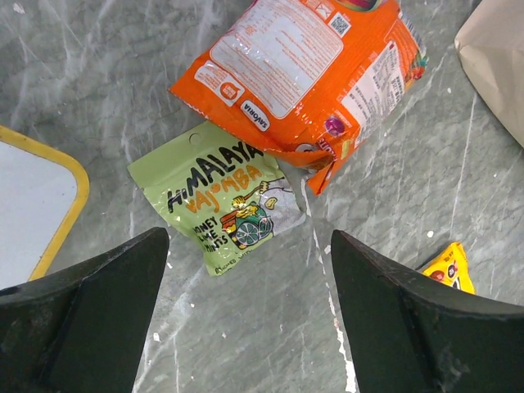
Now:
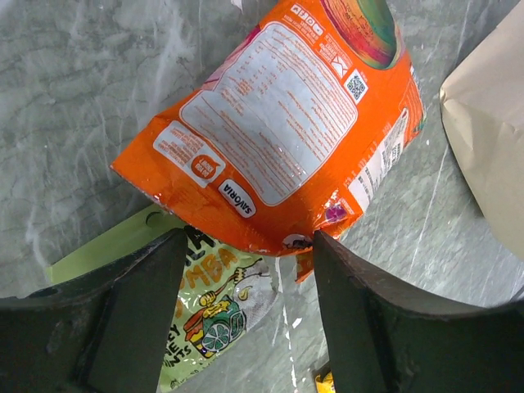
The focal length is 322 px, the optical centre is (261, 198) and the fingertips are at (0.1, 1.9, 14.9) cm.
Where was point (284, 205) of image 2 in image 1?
[290, 117]
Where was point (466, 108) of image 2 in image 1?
[480, 50]
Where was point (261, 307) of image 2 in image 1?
[288, 219]
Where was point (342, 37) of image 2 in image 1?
out of view
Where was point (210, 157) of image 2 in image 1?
[233, 84]
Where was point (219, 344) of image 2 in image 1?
[250, 239]
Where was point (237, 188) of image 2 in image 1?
[254, 107]
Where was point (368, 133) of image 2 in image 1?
[355, 59]
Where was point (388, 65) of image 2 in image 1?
[370, 8]
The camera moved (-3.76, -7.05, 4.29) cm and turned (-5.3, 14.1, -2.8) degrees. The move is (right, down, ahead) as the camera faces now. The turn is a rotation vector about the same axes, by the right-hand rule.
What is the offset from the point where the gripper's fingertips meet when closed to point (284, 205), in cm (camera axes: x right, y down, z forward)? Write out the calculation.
Match in image 1: (290, 117)
Lens distortion: small
Without the rotation = (290, 117) rotated by (5.3, -14.1, 2.8) degrees = (215, 83)
Parallax in y = 83 - 205 = -122 px
Pixels from centre = 83 - 198 = -115 px
Depth = (focal length * move down - pixels from centre * move ahead) / parallax = (322 * (-7.05) - (-115) * 4.29) / (-122) = (-2270.1 - (-493.35)) / (-122) = -1776.75 / (-122) = 14.6 cm
Right of the camera = (x - centre x) * depth / focal length = (284 - 261) * 14.6 / 322 = 1.0 cm
Down from the camera = (y - centre y) * depth / focal length = (205 - 198) * 14.6 / 322 = 0.3 cm
From the fingertips = (right, down, depth) - fingertips = (1.0, 0.3, 14.6) - (0.1, 1.9, 14.9) = (0.9, -1.6, -0.3) cm
If I closed now, would that point be between the fingertips? maybe
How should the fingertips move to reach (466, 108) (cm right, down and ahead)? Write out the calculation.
Match in image 1: (480, 50)
Lens distortion: small
Without the rotation = (480, 50) rotated by (5.3, -14.1, 2.8) degrees = (392, 42)
Parallax in x = 392 - 466 = -74 px
Pixels from centre = 392 - 261 = 131 px
Depth = (focal length * move right - pixels from centre * move ahead) / parallax = (322 * (-3.76) - 131 * 4.29) / (-74) = (-1210.72 - 561.99) / (-74) = -1772.71 / (-74) = 24.0 cm
Right of the camera: about 15.6 cm
Down from the camera: about -6.8 cm
From the fingertips = (right, down, depth) - fingertips = (15.6, -6.8, 24.0) - (0.1, 1.9, 14.9) = (15.5, -8.7, 9.1) cm
If I closed now, would that point be between the fingertips? no
